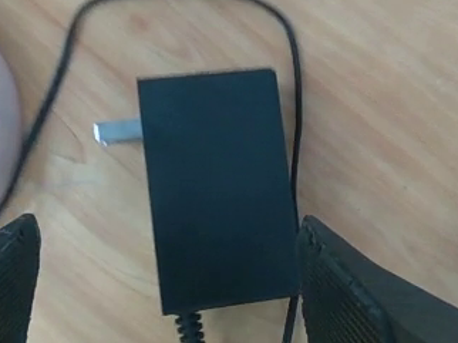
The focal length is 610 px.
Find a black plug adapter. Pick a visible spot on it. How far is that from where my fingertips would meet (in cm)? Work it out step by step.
Where the fingertips would meet: at (167, 229), depth ≈ 14.9 cm
Black plug adapter: at (225, 212), depth ≈ 18.6 cm
Ahead = object depth - fingertip depth = 18.6 - 14.9 = 3.7 cm
Right of the fingertips ≈ 1.6 cm
Down from the fingertips ≈ 0.0 cm
Distance = sqrt(ahead^2 + right^2 + down^2) = sqrt(3.7^2 + 1.6^2 + 0.0^2) = 4.0 cm
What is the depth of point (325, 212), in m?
0.21
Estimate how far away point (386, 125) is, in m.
0.22
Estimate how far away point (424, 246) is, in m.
0.21
